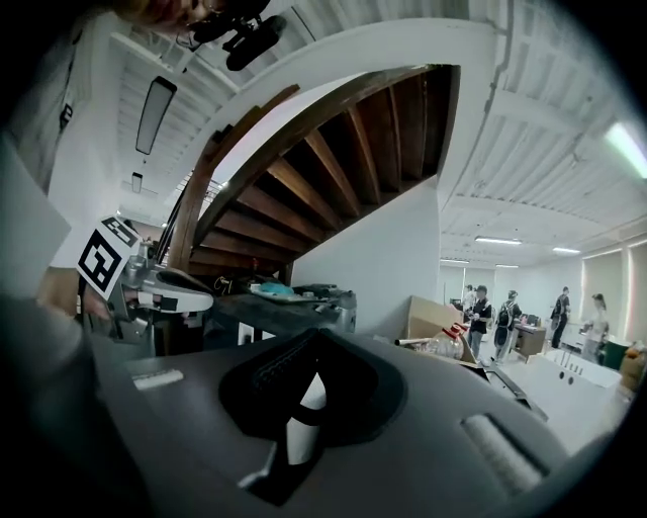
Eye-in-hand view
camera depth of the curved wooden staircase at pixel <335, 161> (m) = 1.01
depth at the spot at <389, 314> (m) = 1.51
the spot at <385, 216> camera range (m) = 1.63
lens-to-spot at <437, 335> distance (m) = 0.85
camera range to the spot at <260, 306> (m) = 0.61
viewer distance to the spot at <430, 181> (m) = 1.46
